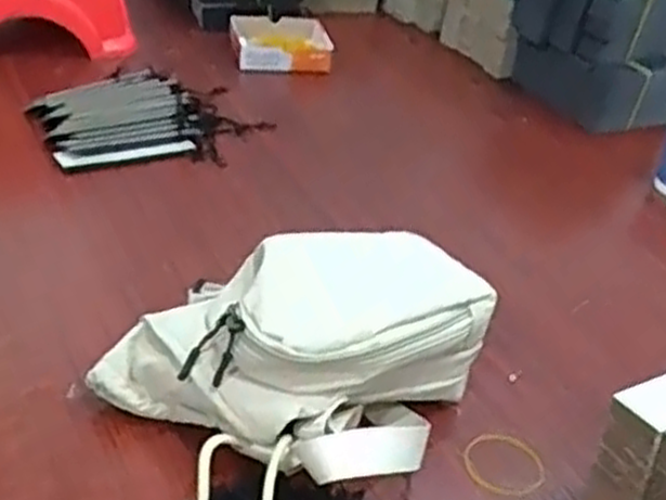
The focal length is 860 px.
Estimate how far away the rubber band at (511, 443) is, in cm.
54.3
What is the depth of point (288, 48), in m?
1.048
